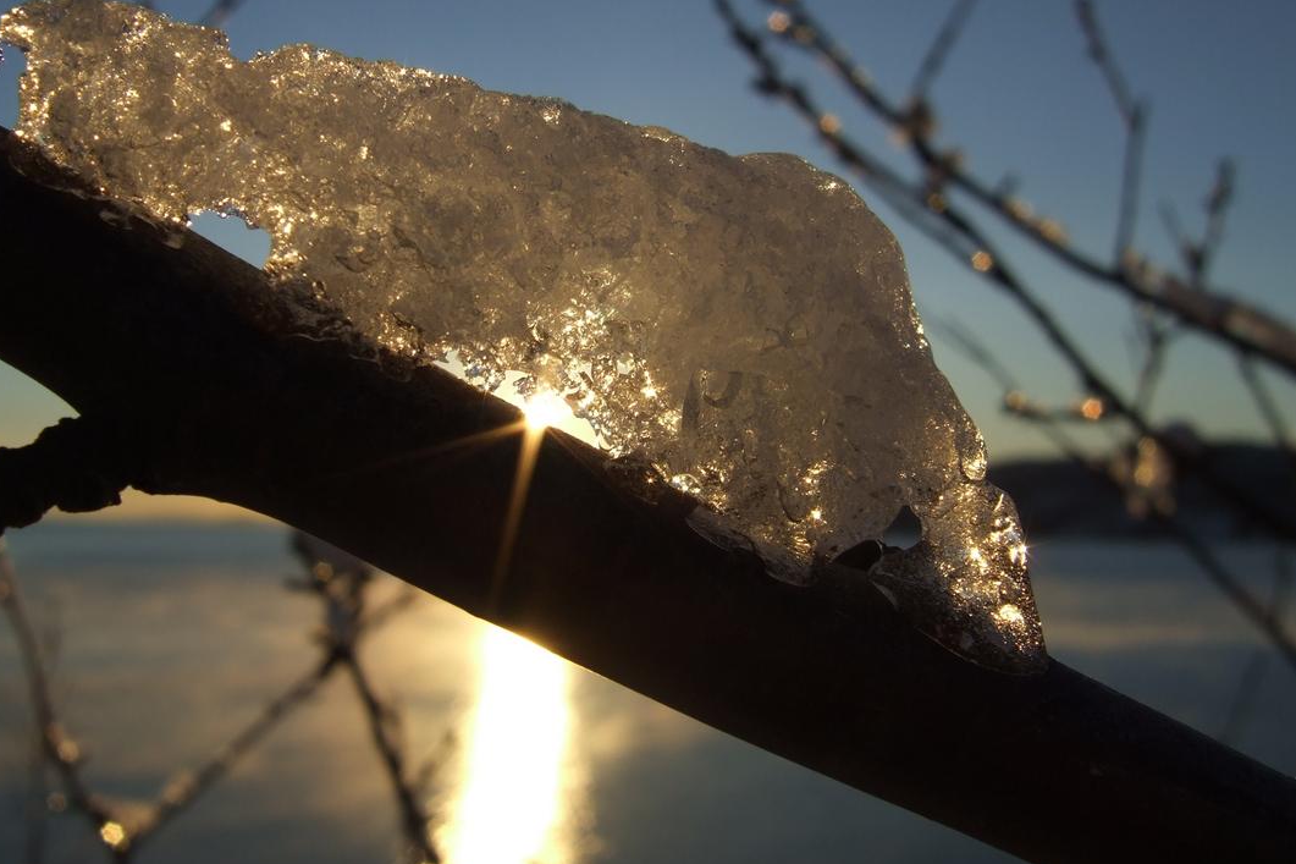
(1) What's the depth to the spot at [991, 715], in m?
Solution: Around 0.089 m.
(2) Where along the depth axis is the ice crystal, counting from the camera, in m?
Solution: Around 0.109 m.
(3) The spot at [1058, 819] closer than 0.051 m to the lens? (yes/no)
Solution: No
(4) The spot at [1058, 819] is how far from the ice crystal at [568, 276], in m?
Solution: They're about 0.052 m apart.
